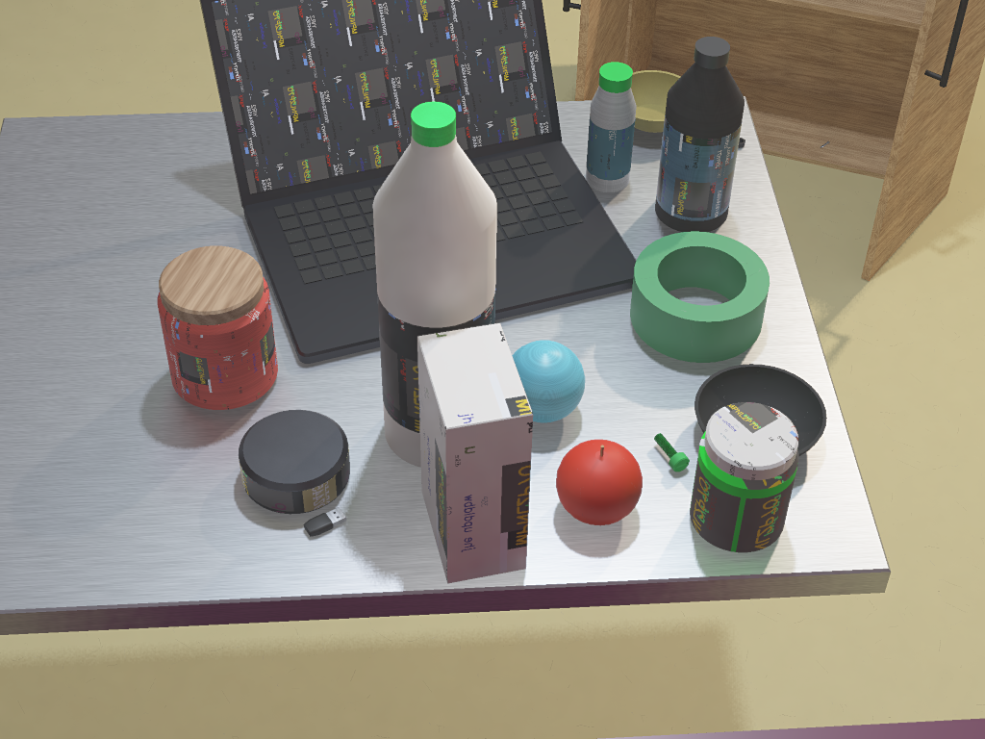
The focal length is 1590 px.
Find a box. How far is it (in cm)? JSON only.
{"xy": [474, 451], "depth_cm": 108.4}
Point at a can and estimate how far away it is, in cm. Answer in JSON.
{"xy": [294, 461], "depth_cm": 121.8}
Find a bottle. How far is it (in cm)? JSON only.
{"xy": [429, 261], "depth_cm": 110.6}
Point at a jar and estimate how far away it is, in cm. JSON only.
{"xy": [745, 477], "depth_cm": 114.3}
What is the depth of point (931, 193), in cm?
269.2
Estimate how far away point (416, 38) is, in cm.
148.0
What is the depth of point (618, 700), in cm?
204.4
